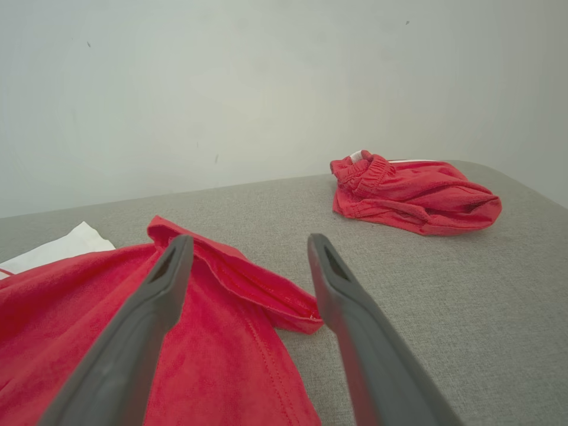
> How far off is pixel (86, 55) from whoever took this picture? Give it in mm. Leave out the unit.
464
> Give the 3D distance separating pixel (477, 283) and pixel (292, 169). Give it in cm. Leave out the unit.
40.7
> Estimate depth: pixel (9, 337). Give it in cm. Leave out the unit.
19.6
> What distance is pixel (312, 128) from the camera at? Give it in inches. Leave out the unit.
21.9
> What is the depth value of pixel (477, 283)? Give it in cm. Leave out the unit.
23.2
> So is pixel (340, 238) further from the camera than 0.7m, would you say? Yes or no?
no
